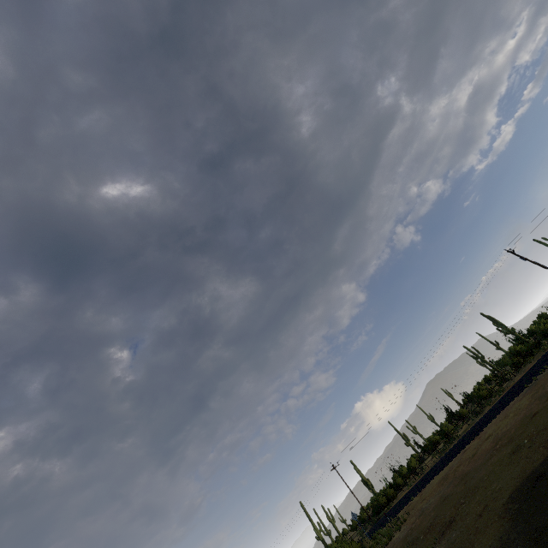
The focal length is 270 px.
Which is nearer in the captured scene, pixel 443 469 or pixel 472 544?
pixel 472 544

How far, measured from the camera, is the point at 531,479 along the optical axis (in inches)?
361

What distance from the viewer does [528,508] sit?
792 cm

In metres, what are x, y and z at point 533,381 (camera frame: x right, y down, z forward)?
(18.67, 7.75, 19.75)

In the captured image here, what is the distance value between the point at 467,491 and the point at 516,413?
261 inches

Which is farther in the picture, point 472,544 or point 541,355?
point 541,355

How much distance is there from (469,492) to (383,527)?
18.2 meters

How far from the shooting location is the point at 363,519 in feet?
158

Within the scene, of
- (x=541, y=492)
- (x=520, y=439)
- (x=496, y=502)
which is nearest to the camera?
(x=541, y=492)

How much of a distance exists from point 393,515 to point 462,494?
55.9 ft

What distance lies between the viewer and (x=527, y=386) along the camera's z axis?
19375mm

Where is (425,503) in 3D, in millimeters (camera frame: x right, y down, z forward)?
(10755, 16301, 19500)

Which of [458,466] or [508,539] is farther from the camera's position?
[458,466]

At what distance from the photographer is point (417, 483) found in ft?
100

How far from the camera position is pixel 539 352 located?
27578 millimetres

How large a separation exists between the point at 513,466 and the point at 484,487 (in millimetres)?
1963

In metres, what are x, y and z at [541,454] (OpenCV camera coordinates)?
(9.67, 6.51, 9.90)

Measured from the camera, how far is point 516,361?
29.2m

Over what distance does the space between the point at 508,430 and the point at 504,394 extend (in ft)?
47.3

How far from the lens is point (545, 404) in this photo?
1374cm

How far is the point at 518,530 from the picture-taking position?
24.2ft

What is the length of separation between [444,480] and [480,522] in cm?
1214

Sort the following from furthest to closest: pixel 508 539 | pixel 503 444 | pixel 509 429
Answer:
pixel 509 429, pixel 503 444, pixel 508 539
